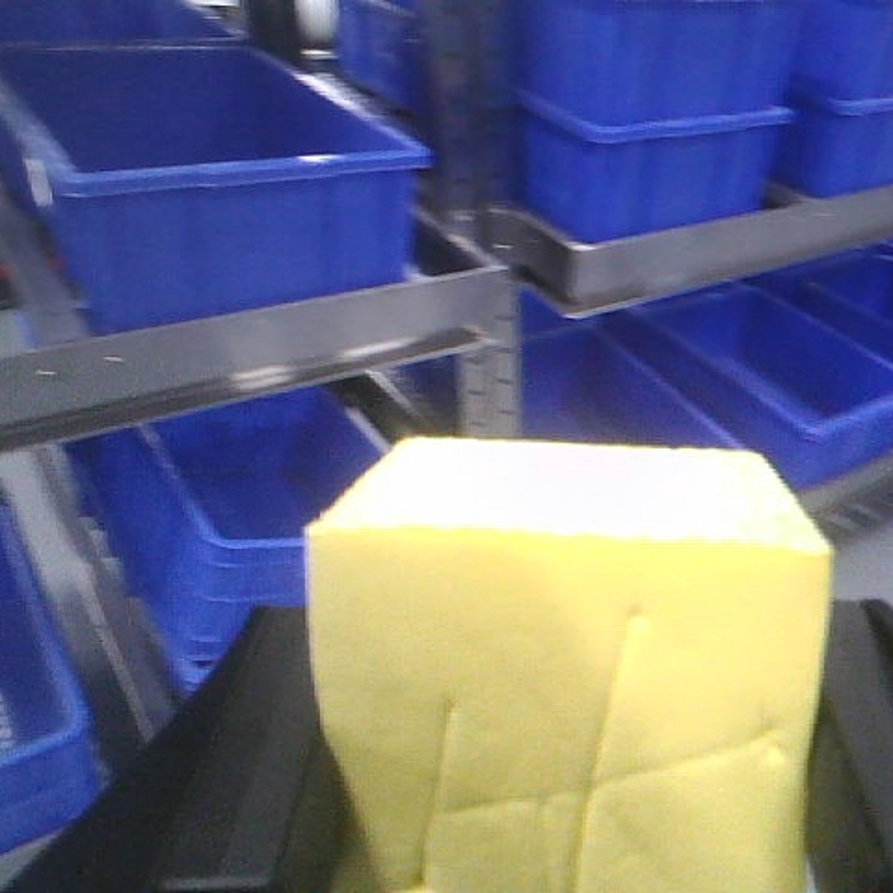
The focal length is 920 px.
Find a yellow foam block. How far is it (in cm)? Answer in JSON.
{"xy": [568, 652], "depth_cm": 8.9}
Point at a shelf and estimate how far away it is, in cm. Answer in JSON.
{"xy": [231, 356], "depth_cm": 98.5}
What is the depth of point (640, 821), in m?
0.094
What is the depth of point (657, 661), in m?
0.090
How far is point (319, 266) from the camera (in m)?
1.013
